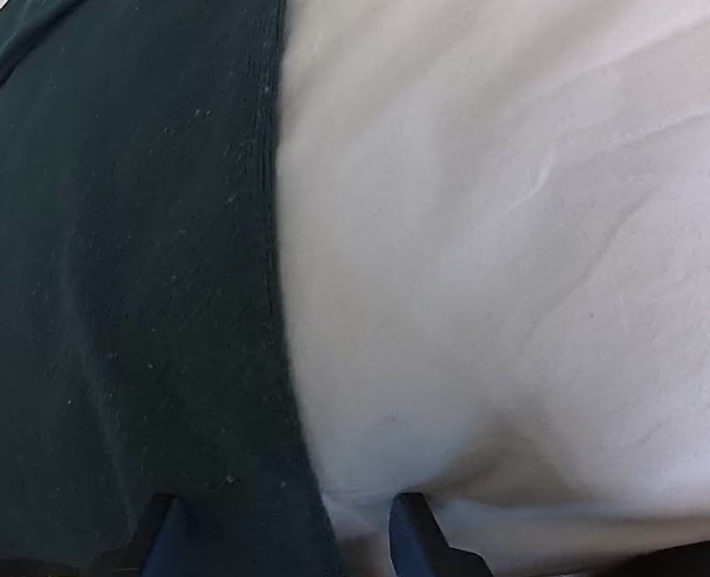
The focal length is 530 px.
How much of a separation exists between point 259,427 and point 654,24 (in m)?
0.132

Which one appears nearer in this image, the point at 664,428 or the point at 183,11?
the point at 664,428

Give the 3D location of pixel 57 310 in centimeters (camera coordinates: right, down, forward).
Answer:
(-10.1, 0.5, 16.1)

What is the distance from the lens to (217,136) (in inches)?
5.76

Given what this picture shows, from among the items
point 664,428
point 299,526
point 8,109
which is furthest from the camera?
point 8,109

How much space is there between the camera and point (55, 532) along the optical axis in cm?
14.5

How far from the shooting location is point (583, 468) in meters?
0.088

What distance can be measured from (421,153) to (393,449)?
0.064 m

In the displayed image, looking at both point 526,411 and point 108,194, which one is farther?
point 108,194

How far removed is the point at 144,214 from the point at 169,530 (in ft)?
0.311

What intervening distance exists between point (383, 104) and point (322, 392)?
7.0 cm

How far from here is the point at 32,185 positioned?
200mm

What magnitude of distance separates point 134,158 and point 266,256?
0.074m

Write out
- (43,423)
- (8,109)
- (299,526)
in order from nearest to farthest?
1. (299,526)
2. (43,423)
3. (8,109)

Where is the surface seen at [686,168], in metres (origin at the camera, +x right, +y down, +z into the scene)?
(0.065, -0.026, 0.087)

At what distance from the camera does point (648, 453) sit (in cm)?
8.2

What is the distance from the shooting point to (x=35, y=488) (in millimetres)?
152

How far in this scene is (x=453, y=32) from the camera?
12.1 centimetres

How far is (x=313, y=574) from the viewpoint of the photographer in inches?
4.17

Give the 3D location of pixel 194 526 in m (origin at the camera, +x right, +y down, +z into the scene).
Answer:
(-0.039, 0.058, 0.117)

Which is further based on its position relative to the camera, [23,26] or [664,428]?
[23,26]

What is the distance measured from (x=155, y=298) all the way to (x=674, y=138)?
13.4cm

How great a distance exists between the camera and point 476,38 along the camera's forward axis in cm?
11.8
